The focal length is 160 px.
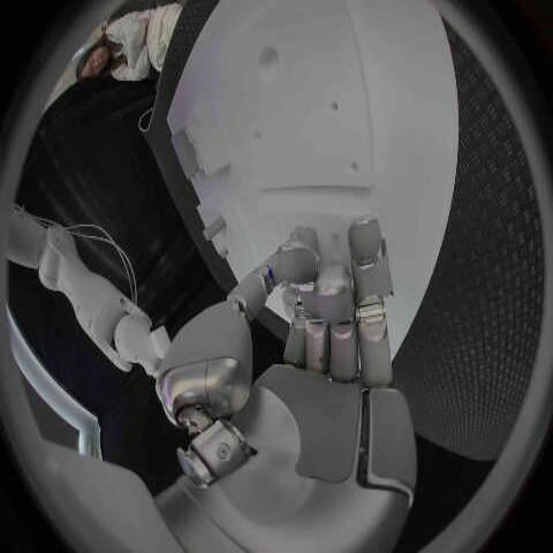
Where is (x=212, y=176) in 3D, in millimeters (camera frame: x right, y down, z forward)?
(-99, -118, 200)

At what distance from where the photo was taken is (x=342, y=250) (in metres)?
0.118

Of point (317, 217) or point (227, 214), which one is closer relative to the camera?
point (317, 217)

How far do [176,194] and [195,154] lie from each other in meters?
0.307

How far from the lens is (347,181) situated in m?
0.087

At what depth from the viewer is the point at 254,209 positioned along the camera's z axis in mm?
177

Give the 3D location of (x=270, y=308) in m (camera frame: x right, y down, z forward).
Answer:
(-0.021, 0.055, 0.343)

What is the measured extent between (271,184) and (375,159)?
0.286ft

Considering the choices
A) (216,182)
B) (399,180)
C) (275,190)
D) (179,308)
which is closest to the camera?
(399,180)

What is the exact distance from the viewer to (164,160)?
1.061 feet

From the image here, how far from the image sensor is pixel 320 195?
0.366 feet

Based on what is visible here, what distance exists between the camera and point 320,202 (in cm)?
11.5

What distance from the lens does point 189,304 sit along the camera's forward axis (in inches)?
52.63

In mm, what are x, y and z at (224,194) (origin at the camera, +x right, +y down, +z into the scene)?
(-80, -96, 205)

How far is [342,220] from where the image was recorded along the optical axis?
10.4cm

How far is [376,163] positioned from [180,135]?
23.2 cm

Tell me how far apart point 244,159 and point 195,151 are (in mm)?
96

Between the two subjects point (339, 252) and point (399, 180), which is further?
point (339, 252)

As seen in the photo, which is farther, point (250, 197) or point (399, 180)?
point (250, 197)

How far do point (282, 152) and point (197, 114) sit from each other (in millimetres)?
103

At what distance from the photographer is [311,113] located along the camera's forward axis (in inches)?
2.93

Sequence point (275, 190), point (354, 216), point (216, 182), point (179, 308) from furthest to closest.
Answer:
point (179, 308) > point (216, 182) > point (275, 190) > point (354, 216)

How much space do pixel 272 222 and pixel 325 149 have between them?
9.2 centimetres
